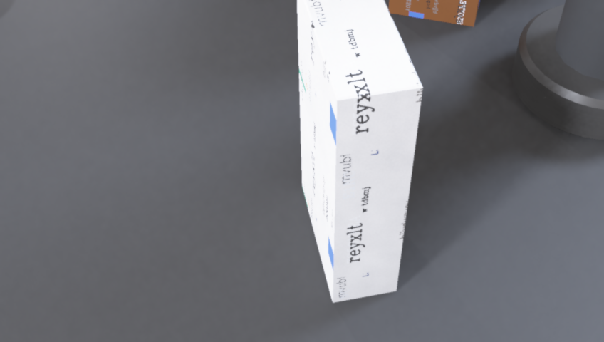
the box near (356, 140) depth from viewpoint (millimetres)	354
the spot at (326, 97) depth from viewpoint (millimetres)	358
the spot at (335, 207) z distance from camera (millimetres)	386
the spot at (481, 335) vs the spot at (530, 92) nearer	spot at (481, 335)
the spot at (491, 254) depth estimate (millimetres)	472
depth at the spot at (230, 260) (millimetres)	473
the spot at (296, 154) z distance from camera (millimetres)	528
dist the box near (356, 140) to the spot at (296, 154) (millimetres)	176
